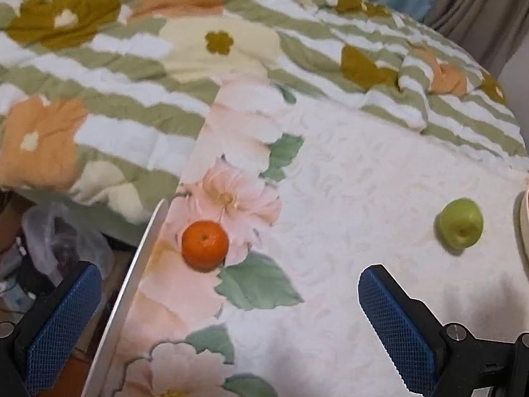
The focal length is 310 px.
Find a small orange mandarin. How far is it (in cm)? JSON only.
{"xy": [204, 245], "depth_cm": 21.8}
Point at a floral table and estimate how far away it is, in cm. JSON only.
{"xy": [335, 347], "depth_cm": 21.1}
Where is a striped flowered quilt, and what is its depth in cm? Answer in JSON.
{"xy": [144, 71], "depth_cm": 62.3}
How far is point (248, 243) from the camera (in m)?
0.253
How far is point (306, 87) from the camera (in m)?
0.651
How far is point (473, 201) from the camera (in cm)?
25.0
